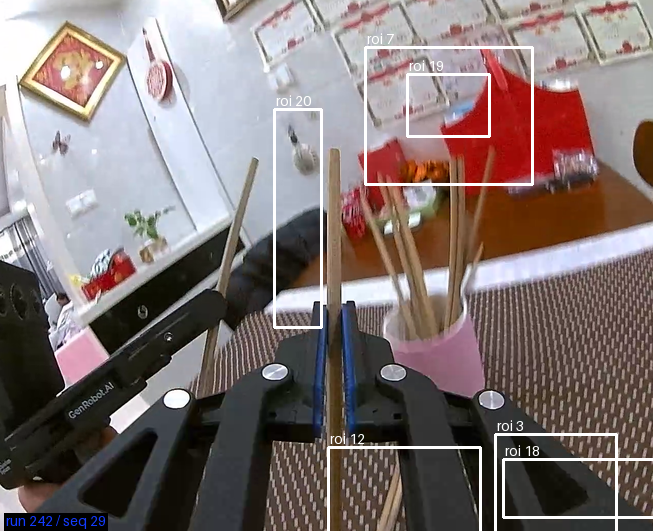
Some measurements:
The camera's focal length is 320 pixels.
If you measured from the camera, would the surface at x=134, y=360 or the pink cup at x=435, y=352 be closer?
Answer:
the surface at x=134, y=360
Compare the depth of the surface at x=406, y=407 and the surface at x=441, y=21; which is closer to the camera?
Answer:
the surface at x=406, y=407
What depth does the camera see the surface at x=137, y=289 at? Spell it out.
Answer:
one thousand eighty-four millimetres
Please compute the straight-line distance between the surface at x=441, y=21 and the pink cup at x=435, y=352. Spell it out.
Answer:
nine hundred seventy millimetres
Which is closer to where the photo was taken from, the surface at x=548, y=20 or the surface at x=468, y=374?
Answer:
the surface at x=468, y=374
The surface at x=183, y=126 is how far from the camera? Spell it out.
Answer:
one thousand three hundred fifty-six millimetres
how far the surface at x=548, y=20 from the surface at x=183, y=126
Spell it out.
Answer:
one thousand six hundred eleven millimetres
